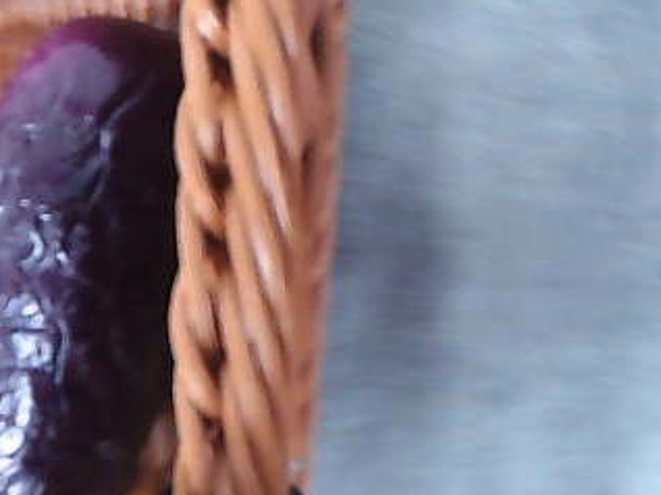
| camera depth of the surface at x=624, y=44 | 0.18 metres |
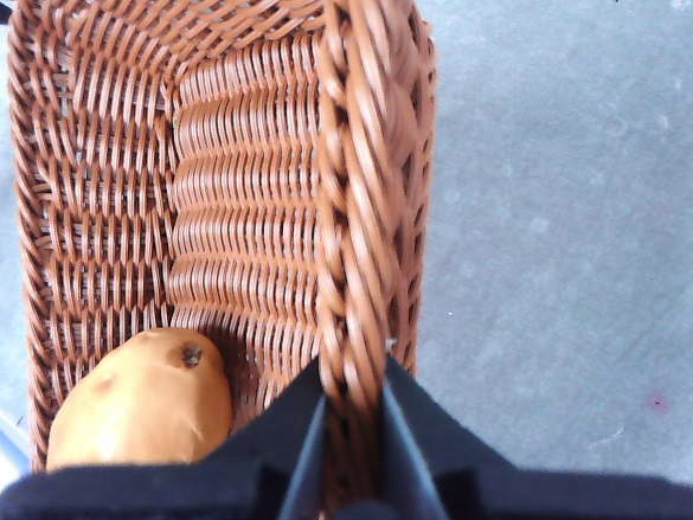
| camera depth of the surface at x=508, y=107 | 0.38 metres |
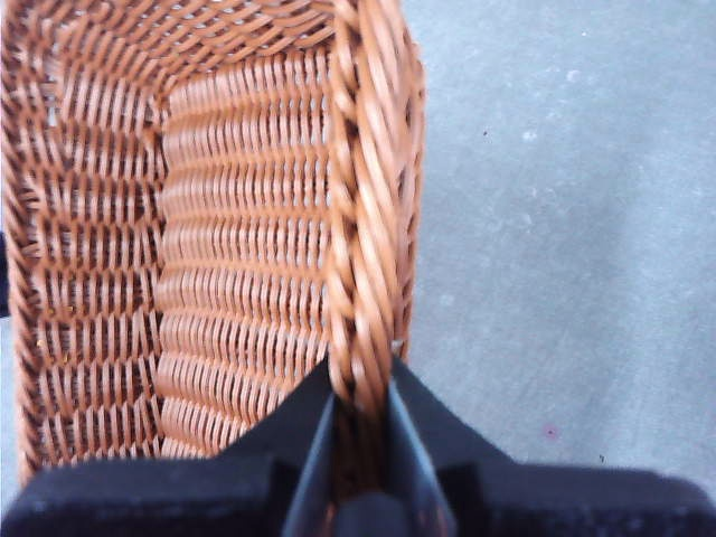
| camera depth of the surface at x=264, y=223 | 0.22 metres |
